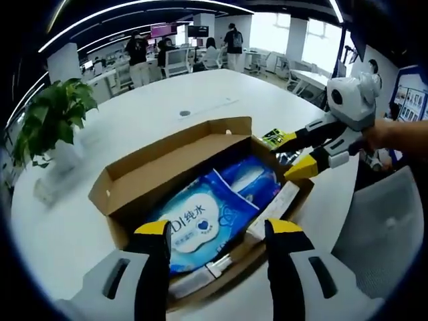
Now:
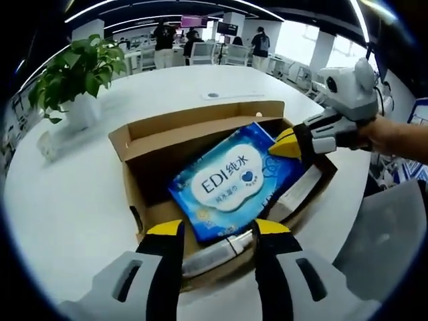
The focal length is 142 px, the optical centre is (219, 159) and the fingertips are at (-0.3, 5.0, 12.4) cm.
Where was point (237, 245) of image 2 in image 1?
[215, 270]
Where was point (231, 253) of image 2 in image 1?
[210, 277]
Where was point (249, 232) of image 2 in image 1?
[225, 257]
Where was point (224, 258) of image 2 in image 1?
[206, 281]
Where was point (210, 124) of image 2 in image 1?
[181, 153]
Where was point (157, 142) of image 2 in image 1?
[134, 185]
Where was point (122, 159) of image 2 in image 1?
[104, 213]
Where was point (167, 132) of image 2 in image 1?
[144, 168]
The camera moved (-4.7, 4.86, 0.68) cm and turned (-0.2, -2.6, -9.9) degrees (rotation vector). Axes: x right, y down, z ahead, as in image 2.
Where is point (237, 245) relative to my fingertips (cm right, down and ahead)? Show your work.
In image 1: (215, 270)
Lens distortion: too large to triangulate
Depth by eye ≈ 15.5 cm
Right of the camera ≈ 2.3 cm
Down from the camera ≈ 10.9 cm
From the fingertips = (right, down, depth) - fingertips = (2.3, 10.9, 15.5) - (-0.3, 5.0, 12.4) = (2.6, 5.9, 3.1) cm
Between the fingers? no
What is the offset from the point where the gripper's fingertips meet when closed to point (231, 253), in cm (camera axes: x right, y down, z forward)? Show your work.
In image 1: (210, 277)
Lens distortion: too large to triangulate
Depth by eye ≈ 14.6 cm
Right of the camera ≈ 1.4 cm
Down from the camera ≈ 11.5 cm
From the fingertips = (right, down, depth) - fingertips = (1.4, 11.5, 14.6) - (-0.3, 5.0, 12.4) = (1.7, 6.5, 2.2) cm
Between the fingers? no
